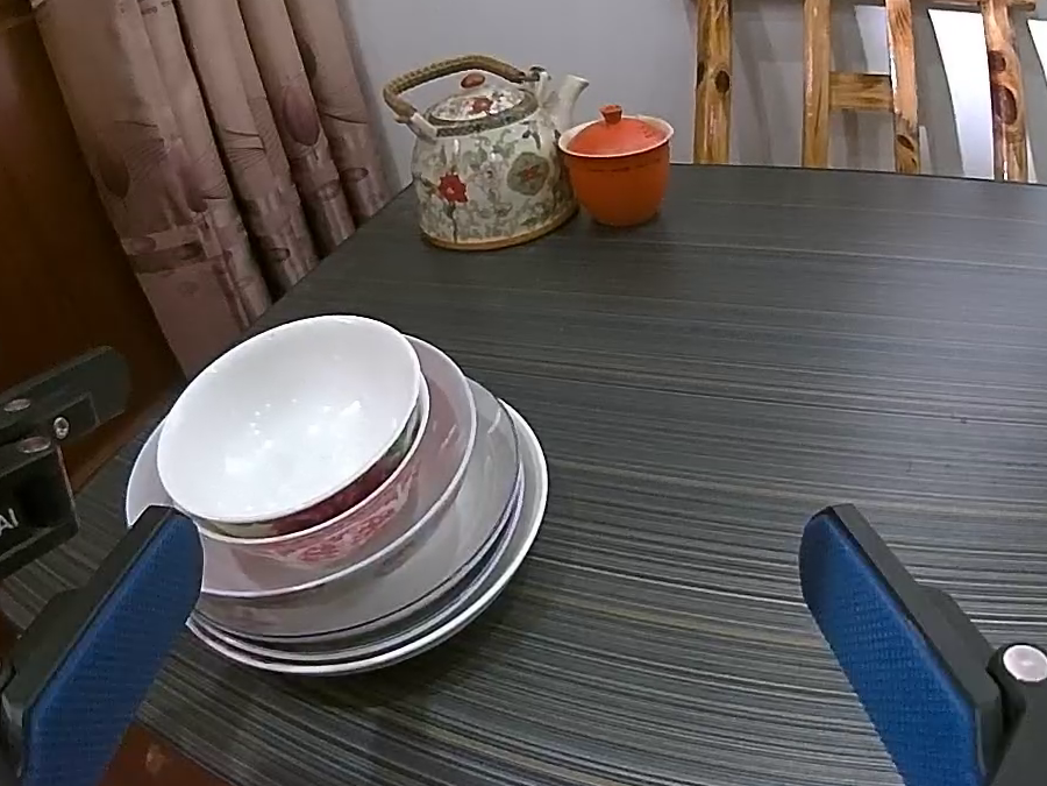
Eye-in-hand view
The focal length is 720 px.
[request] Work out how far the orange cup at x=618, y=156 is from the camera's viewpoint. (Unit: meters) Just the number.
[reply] 0.505
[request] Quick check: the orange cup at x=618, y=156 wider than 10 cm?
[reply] no
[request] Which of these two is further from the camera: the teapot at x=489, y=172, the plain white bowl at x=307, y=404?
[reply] teapot
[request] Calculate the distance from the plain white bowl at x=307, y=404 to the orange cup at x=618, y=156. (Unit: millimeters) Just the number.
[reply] 308
